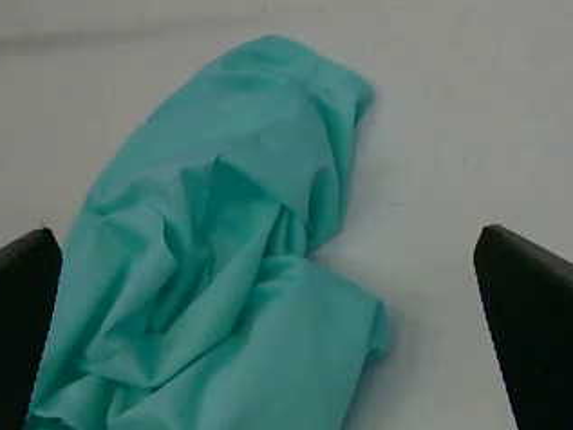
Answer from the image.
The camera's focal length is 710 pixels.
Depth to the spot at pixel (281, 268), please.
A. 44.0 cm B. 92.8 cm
A
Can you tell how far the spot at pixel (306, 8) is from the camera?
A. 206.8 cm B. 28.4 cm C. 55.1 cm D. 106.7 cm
C
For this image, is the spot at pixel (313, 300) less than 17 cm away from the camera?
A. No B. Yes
A
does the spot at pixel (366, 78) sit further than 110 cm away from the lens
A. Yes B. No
B
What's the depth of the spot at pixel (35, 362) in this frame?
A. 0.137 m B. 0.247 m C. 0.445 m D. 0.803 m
A
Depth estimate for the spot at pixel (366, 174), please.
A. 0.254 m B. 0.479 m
B
